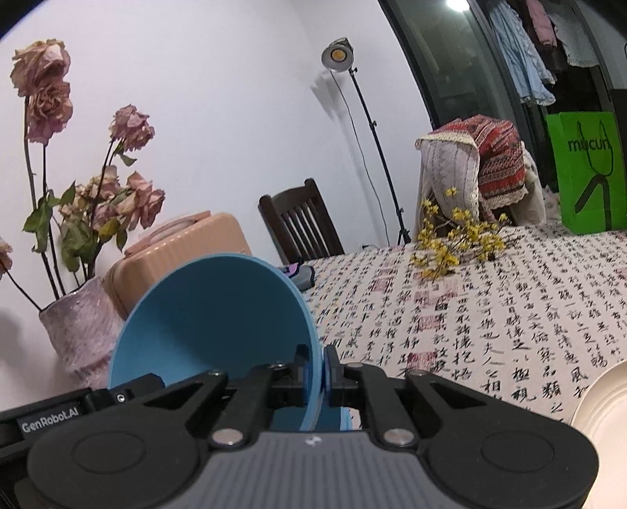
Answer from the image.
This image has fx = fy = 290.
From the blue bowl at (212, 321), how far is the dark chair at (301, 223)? Roughly 105.2 cm
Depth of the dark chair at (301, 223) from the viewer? Roughly 120.5 cm
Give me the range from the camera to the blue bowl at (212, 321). Roughly 18.9 cm
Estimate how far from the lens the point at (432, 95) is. Roughly 162.9 cm
